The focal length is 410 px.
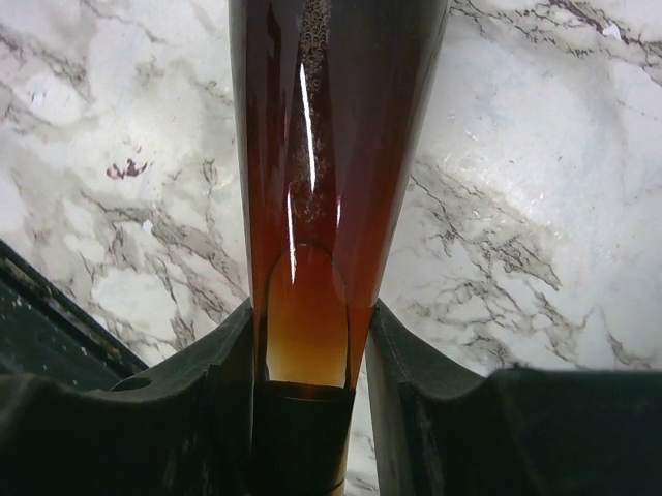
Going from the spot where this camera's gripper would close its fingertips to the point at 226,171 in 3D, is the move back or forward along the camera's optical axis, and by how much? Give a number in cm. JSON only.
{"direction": "forward", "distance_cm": 7.7}

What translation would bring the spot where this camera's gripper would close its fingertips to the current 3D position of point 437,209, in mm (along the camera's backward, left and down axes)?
(-70, -61, -42)

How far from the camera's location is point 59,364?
0.265m

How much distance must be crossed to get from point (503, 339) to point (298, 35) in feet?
0.655

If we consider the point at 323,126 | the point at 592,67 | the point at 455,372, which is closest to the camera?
the point at 455,372

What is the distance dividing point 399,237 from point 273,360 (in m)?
0.126

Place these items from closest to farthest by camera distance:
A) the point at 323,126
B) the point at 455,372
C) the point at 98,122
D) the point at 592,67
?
the point at 455,372 < the point at 323,126 < the point at 592,67 < the point at 98,122

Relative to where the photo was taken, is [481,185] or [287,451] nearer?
[287,451]

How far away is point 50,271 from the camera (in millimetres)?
250

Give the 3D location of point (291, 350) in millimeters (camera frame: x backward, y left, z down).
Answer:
(-116, 12, 29)

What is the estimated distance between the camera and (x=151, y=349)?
0.255m

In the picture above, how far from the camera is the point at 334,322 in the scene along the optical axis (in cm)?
11.5

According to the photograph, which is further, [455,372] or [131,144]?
[131,144]

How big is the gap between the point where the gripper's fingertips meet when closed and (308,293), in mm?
39

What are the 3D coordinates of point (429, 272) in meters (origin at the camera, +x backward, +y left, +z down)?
(-0.227, -0.053, 0.012)

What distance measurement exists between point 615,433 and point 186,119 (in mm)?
234

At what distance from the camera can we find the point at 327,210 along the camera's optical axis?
0.105 meters

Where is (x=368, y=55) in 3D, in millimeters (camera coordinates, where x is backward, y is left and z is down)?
(-101, -9, -49)

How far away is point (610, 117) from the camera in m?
0.201

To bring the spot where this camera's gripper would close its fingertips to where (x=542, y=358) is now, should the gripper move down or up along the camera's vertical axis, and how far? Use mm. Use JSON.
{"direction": "down", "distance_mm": 42}

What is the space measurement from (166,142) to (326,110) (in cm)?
15.9

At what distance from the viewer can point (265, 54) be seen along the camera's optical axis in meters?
0.096

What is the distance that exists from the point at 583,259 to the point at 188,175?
0.223 m

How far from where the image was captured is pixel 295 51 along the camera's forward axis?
95 mm

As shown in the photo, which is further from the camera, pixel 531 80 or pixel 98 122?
pixel 98 122

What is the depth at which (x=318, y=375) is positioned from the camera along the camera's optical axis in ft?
0.390

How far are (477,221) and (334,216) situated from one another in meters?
0.137
